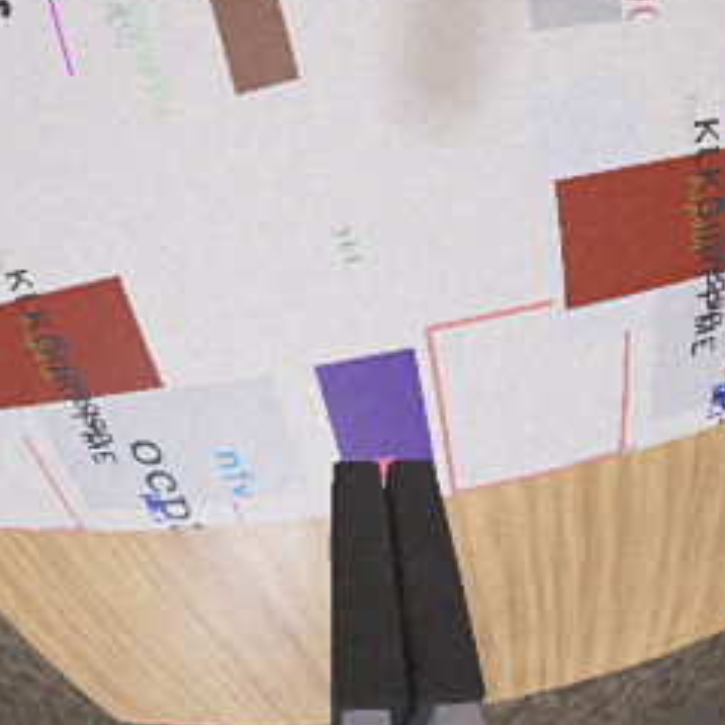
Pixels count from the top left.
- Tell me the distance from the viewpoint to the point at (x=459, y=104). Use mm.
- 106 millimetres.
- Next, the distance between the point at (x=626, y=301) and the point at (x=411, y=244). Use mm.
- 56 millimetres.
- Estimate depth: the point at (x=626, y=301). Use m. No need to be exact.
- 0.13 metres.
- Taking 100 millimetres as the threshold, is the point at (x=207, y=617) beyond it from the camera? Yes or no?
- Yes.
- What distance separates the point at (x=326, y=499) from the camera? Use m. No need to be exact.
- 0.16 metres.
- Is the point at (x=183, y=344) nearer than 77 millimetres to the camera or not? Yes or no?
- No.
